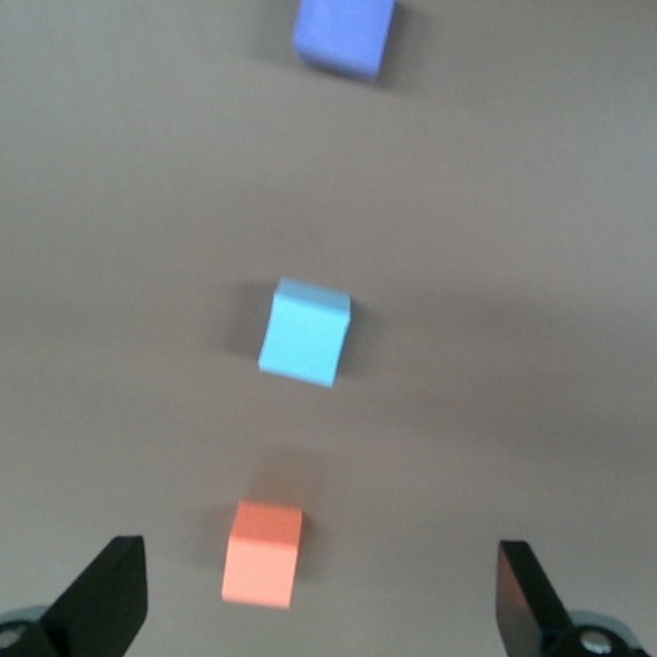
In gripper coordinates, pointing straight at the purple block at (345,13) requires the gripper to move up.
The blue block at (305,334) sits 18.2 in from the camera.
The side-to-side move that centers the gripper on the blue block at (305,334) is 1.3 in to the left.
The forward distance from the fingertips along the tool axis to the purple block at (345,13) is 10.5 in.
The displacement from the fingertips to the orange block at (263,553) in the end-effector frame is 3.0 in to the left, 6.7 in down and 13.4 in forward.
